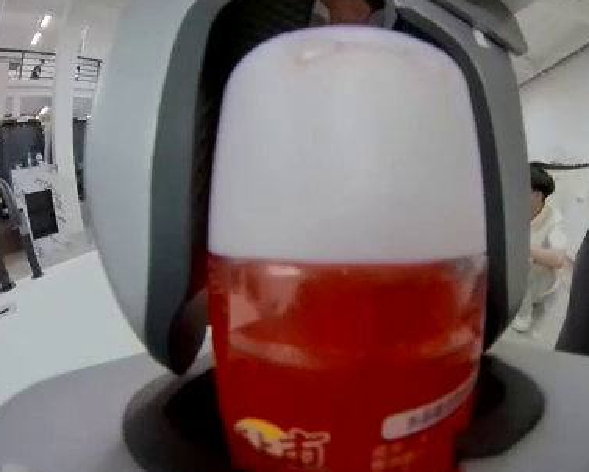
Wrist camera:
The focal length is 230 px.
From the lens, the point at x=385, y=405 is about 0.030 m away.
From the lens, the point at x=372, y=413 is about 0.030 m away.
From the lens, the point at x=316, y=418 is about 0.032 m away.
